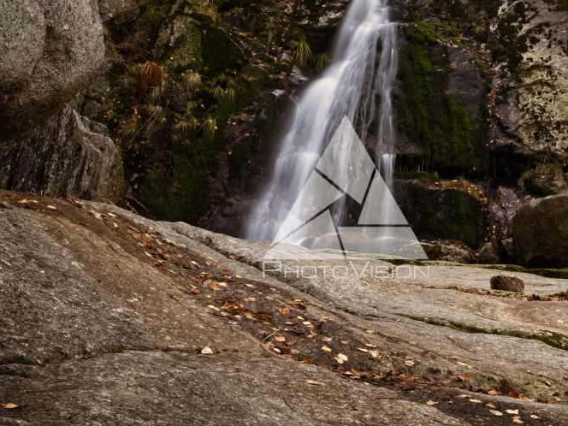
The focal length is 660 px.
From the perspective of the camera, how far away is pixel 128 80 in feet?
49.2

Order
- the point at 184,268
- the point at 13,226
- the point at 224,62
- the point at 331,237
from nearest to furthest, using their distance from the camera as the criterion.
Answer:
1. the point at 13,226
2. the point at 184,268
3. the point at 331,237
4. the point at 224,62

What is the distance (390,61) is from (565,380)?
12.2m

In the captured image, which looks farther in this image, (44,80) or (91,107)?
(91,107)

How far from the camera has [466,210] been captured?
13.8 m

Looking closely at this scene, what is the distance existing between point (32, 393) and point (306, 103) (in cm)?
1320

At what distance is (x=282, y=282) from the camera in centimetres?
670

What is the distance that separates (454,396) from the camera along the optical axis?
13.6ft

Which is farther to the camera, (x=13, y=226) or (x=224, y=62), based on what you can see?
(x=224, y=62)

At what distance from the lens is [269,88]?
15639 mm

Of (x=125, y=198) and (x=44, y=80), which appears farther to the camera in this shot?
(x=125, y=198)

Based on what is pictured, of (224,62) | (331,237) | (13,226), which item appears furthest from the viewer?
(224,62)

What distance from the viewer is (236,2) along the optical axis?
57.7ft

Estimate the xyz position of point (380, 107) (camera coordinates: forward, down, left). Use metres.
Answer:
(15.24, -2.48, -2.26)

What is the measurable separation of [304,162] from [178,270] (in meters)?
9.07

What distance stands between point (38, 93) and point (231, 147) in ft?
32.7

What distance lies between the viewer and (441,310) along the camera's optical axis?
677 cm

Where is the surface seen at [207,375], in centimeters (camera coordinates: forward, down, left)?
(352, 85, 40)

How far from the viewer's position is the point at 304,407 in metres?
3.42

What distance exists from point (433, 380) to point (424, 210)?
31.4 ft

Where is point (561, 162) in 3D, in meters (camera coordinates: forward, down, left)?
(14.63, -1.15, -6.40)

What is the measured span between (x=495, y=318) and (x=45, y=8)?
4964 mm

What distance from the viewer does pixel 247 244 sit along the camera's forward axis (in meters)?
8.40
